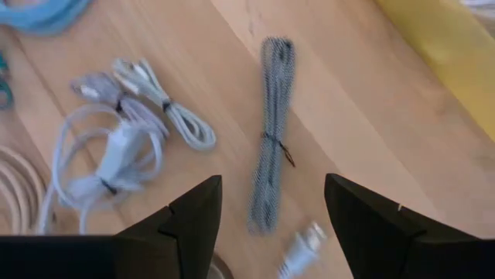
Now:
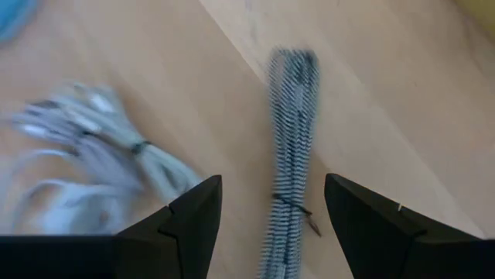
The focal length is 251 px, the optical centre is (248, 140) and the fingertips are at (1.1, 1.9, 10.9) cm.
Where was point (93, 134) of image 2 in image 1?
[133, 95]
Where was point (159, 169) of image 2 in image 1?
[182, 120]
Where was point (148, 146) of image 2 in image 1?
[174, 104]
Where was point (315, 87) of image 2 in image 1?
[292, 64]
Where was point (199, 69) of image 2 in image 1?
[211, 51]
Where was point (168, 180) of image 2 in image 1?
[188, 128]
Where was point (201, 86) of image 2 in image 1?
[213, 63]
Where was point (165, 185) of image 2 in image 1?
[186, 132]
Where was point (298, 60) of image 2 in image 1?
[280, 45]
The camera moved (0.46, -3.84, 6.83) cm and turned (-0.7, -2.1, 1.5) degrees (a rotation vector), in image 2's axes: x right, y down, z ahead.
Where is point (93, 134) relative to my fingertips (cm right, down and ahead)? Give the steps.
Same point in image 1: (133, 95)
Lens distortion: small
With the camera's turn undone = (133, 95) rotated by (0.7, 2.1, -1.5) degrees = (143, 95)
Shift in x = 143 - 93 = 50 px
Pixels from centre = 143 - 248 = -105 px
Depth = (focal length * move right - pixels from centre * move ahead) / shift = (251 * 0.46 - (-105) * 6.83) / 50 = (115.46 - (-717.15)) / 50 = 832.61 / 50 = 16.7 cm
Right of the camera = (x - centre x) * depth / focal length = (93 - 248) * 16.7 / 251 = -10.3 cm
Down from the camera = (y - centre y) * depth / focal length = (134 - 140) * 16.7 / 251 = -0.4 cm
Offset = (right, down, depth) - fingertips = (-10.3, -0.4, 16.7) - (1.1, 1.9, 10.9) = (-11.4, -2.3, 5.8) cm
If I closed now, would that point be between the fingertips? no
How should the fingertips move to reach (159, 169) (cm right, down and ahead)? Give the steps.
Same point in image 1: (182, 120)
Lens distortion: small
With the camera's turn undone = (182, 120) rotated by (0.7, 2.1, -1.5) degrees = (191, 119)
Shift in y = 119 - 169 = -50 px
Pixels from centre = 119 - 140 = -21 px
Depth = (focal length * move down - pixels from centre * move ahead) / shift = (251 * (-3.84) - (-21) * 6.83) / (-50) = (-963.84 - (-143.43)) / (-50) = -820.41 / (-50) = 16.4 cm
Right of the camera = (x - centre x) * depth / focal length = (159 - 248) * 16.4 / 251 = -5.8 cm
Down from the camera = (y - centre y) * depth / focal length = (169 - 140) * 16.4 / 251 = 1.9 cm
Offset = (right, down, depth) - fingertips = (-5.8, 1.9, 16.4) - (1.1, 1.9, 10.9) = (-6.9, 0.0, 5.5) cm
If I closed now, would that point be between the fingertips? no
